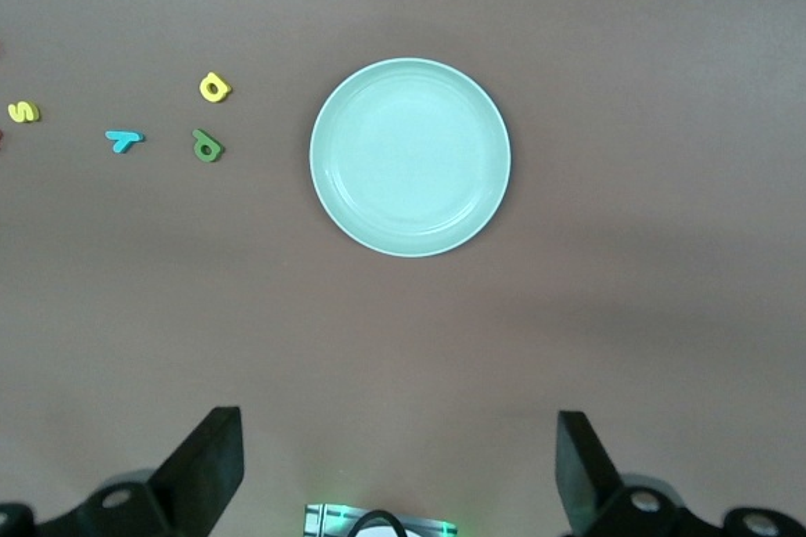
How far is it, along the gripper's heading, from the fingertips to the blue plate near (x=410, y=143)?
about 398 millimetres
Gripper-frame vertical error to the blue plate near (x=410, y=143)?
up: 101 millimetres
